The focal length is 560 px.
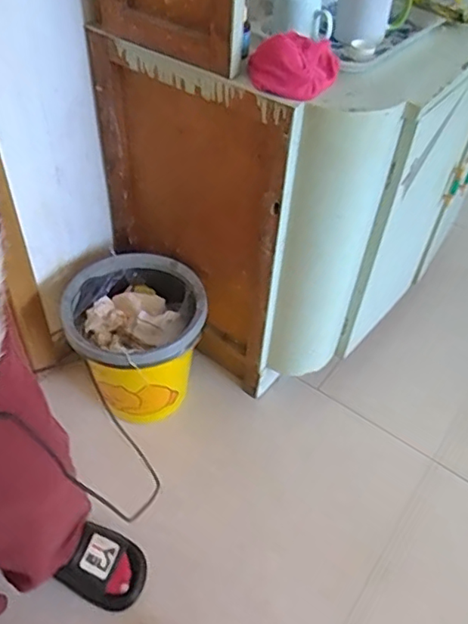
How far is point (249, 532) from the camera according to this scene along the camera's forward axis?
3.487 ft

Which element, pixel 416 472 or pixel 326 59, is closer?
pixel 326 59

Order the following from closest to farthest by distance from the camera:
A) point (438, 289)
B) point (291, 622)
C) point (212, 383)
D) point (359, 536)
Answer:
point (291, 622) → point (359, 536) → point (212, 383) → point (438, 289)

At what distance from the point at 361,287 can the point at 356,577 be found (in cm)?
52.4

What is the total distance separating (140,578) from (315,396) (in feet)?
1.68

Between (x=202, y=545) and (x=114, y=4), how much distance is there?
0.91 metres

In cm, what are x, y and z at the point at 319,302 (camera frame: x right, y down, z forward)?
(15.6, -1.8, 103.0)

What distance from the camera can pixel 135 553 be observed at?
97.4cm

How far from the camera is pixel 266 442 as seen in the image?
116.9 centimetres

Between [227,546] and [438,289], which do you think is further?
[438,289]

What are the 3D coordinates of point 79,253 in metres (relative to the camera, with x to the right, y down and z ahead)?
(-0.328, -0.124, 1.197)

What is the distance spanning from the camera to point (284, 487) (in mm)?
1118

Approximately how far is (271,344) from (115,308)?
0.31 metres

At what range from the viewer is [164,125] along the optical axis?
36.15 inches

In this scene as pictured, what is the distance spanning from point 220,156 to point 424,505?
30.36 inches

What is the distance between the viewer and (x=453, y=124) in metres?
0.95

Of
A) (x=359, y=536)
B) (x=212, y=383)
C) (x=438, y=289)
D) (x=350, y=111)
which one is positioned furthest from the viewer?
(x=438, y=289)

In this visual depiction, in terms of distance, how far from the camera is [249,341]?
114.3 cm

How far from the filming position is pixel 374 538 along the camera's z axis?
3.523ft

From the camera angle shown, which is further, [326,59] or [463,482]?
[463,482]

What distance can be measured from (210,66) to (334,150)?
0.21 meters

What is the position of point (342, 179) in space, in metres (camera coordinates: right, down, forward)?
(0.163, -0.198, 0.840)

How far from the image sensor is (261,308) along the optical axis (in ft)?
3.50
